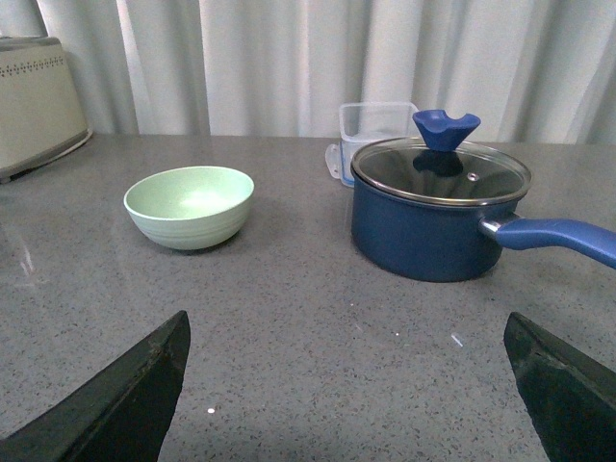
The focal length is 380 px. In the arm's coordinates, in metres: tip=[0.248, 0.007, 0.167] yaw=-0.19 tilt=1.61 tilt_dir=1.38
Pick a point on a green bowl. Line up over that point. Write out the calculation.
Green bowl: at (189, 207)
Spot straight below the gripper: below the image
Error right in the image ≈ -0.155 m
Error up in the image ≈ 0.346 m
Image right, in the arm's axes = (cos(yaw), sin(yaw)) = (cos(-0.19), sin(-0.19)) = (0.982, -0.189)
Image up, in the arm's axes = (-sin(yaw), cos(yaw)) = (0.189, 0.982)
Move = error right × image right + error up × image up = -0.155 × (0.982, -0.189) + 0.346 × (0.189, 0.982) = (-0.087, 0.369) m
Target = tip + move = (0.248, 0.007) + (-0.087, 0.369) = (0.161, 0.376) m
Distance to move = √((-0.087)² + 0.369²) = 0.379 m
Lined up already (within 0.02 m)? 0.379 ≥ 0.02, so no
